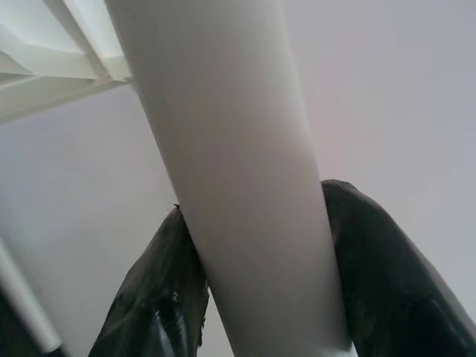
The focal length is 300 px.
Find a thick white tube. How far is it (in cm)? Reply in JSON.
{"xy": [210, 62], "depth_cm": 6.0}
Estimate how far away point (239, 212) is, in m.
0.065
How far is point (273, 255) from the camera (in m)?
0.066
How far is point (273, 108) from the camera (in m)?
0.064
